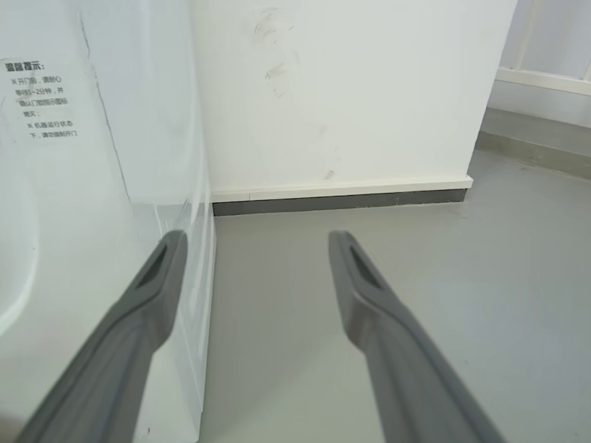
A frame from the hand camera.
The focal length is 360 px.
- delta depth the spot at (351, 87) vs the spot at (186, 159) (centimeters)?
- It's 32.5 centimeters farther away.
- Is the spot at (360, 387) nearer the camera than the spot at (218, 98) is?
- yes
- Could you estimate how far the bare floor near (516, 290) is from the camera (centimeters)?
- Somewhere near 77.7 centimeters.
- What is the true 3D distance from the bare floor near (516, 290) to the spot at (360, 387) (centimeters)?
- Approximately 41.3 centimeters.
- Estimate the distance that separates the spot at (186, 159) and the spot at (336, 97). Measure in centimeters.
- 46.2 centimeters
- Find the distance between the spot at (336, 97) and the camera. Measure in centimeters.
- Approximately 84.6 centimeters.
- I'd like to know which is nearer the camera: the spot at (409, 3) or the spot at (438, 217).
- Looks like the spot at (409, 3).
